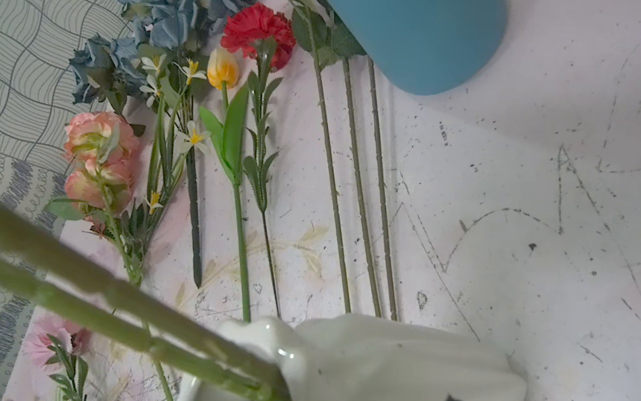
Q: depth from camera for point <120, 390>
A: 44.4 cm
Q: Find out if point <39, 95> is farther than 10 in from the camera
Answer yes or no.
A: yes
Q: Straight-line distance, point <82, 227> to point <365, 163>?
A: 46.4 cm
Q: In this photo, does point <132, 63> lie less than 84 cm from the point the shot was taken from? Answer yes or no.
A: yes
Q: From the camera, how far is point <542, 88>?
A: 25.8 cm
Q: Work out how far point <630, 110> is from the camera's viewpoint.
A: 22.4 cm
